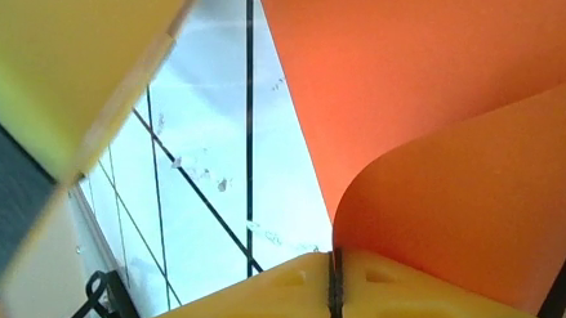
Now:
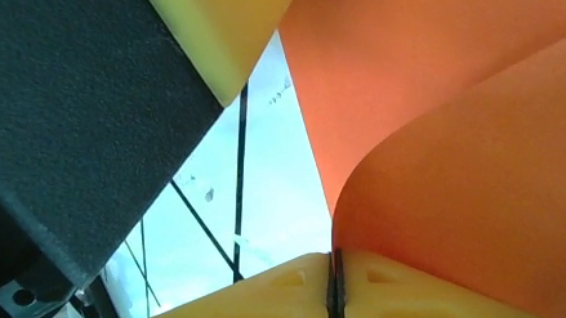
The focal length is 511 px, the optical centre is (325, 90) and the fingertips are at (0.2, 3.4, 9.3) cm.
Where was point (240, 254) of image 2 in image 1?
[252, 239]
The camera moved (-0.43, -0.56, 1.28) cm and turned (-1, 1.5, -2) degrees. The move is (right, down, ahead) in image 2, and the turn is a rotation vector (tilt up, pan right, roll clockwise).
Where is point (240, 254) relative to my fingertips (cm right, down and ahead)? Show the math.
Same point in image 1: (252, 239)
Lens distortion: small
Corrected for the turn = (252, 239) rotated by (1, -1.5, 2) degrees = (234, 227)
Parallax in y = 227 - 254 = -27 px
Pixels from centre = 227 - 90 = 137 px
Depth = (focal length * move down - pixels from centre * move ahead) / parallax = (511 * (-0.56) - 137 * 1.28) / (-27) = (-286.16 - 175.36) / (-27) = -461.52 / (-27) = 17.1 cm
Right of the camera = (x - centre x) * depth / focal length = (240 - 325) * 17.1 / 511 = -2.8 cm
Down from the camera = (y - centre y) * depth / focal length = (254 - 90) * 17.1 / 511 = 5.5 cm
Offset = (right, down, depth) - fingertips = (-2.8, 5.5, 17.1) - (0.2, 3.4, 9.3) = (-3.0, 2.1, 7.8) cm
Would closing now pinch that exact spot? no
